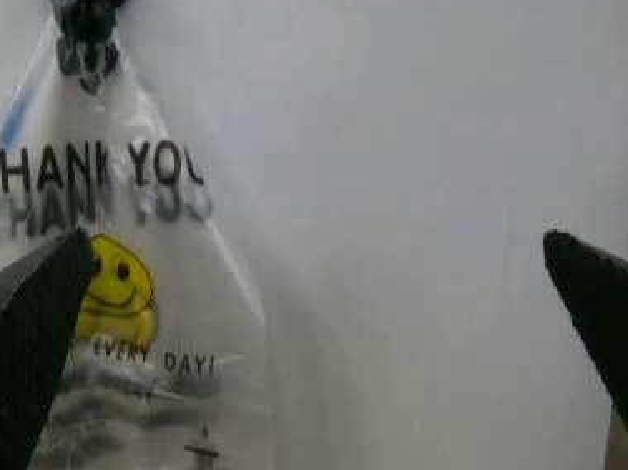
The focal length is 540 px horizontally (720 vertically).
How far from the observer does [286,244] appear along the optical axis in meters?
0.521

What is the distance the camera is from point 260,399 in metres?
0.492

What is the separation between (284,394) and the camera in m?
0.553

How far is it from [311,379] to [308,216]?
128 mm

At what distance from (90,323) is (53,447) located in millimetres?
103

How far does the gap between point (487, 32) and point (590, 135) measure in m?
0.124

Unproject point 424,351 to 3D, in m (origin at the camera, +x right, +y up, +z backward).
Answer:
(0.110, -0.087, -0.555)

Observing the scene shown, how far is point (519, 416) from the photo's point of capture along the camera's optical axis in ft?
1.902

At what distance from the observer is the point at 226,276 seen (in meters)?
0.472

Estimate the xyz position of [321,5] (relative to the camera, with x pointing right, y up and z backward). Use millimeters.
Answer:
(6, 152, -478)

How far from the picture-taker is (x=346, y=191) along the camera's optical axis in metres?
0.515

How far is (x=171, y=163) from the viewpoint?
0.459m

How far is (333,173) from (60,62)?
25.4cm

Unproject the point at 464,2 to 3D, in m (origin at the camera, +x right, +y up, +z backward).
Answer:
(0.131, 0.154, -0.489)

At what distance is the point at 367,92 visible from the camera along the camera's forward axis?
49.8 centimetres

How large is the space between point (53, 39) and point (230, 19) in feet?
0.517

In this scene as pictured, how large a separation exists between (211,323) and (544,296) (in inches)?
12.80

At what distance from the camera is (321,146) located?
504 millimetres
